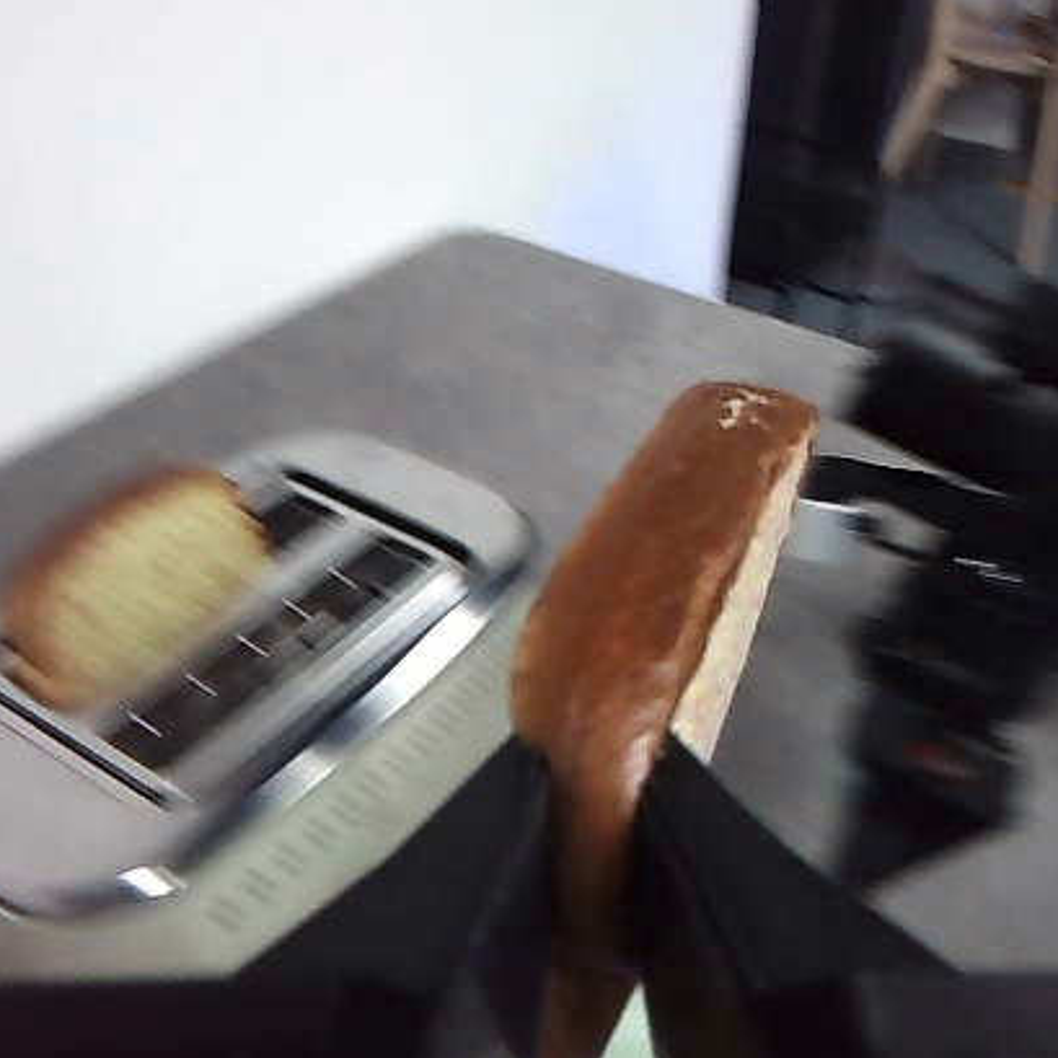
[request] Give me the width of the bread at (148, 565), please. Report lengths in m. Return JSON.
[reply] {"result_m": 0.062}
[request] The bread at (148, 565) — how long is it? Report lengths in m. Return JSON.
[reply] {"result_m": 0.099}
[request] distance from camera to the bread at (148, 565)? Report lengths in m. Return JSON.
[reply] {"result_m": 0.441}
